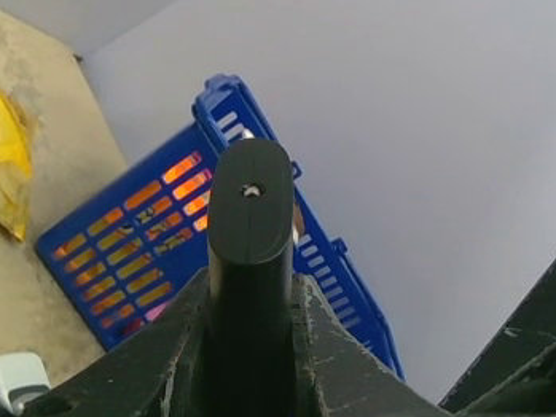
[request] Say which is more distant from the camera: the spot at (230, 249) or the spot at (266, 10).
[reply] The spot at (266, 10)
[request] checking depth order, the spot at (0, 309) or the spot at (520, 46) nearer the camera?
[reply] The spot at (0, 309)
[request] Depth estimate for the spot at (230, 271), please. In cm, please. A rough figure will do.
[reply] 9 centimeters
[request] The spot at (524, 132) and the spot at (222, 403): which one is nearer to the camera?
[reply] The spot at (222, 403)
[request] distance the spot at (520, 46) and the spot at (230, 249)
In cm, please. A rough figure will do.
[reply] 81 centimeters
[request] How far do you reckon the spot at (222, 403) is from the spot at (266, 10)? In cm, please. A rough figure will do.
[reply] 84 centimeters
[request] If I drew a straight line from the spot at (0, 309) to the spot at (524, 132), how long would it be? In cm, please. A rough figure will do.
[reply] 64 centimeters
